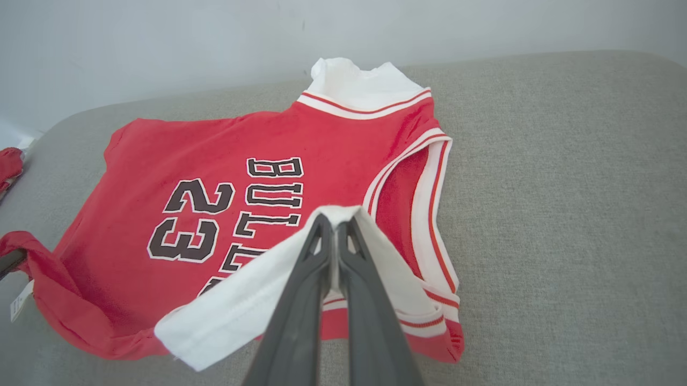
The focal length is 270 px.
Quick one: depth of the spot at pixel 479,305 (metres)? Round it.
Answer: 0.19 metres.
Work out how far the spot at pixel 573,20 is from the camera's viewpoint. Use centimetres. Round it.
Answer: Approximately 41 centimetres.
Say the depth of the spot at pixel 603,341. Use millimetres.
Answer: I'd estimate 164 millimetres.
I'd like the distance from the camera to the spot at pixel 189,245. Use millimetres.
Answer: The depth is 250 millimetres.
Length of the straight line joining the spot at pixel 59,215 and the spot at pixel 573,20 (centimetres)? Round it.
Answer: It's about 79 centimetres.
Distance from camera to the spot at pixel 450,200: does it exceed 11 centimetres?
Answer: yes
